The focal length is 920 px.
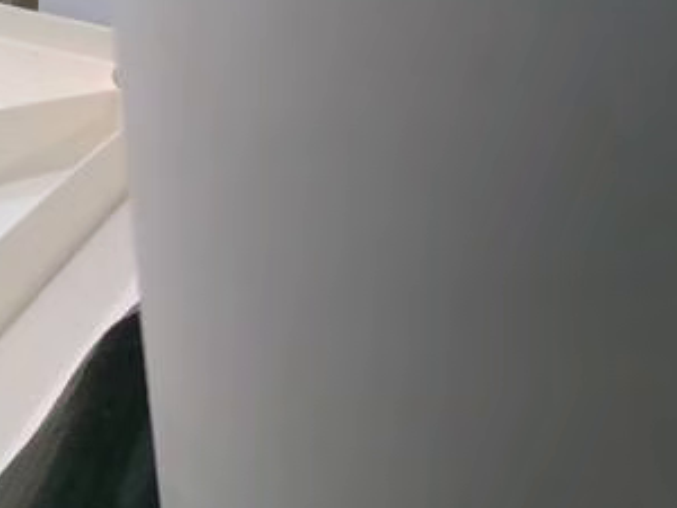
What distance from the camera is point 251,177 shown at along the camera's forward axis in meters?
0.052

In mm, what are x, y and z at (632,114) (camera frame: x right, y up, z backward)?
(15, 7, -45)

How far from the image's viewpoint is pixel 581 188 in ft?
0.154

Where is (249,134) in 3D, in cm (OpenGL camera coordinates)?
(-0.5, 0.7, -5.1)

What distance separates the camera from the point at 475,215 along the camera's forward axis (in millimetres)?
48

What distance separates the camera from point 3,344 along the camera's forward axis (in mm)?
264

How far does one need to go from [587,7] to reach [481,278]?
1.5 centimetres

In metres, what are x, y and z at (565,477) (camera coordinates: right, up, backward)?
(0.013, -0.013, -0.055)

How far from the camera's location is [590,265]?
0.160 feet

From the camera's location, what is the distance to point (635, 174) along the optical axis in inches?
1.83

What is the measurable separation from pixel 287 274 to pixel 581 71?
0.020 m

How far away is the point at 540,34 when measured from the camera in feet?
0.143

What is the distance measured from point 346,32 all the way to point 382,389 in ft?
0.068

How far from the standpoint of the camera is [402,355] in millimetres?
53

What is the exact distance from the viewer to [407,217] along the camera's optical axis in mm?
49

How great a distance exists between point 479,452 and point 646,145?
0.020 m
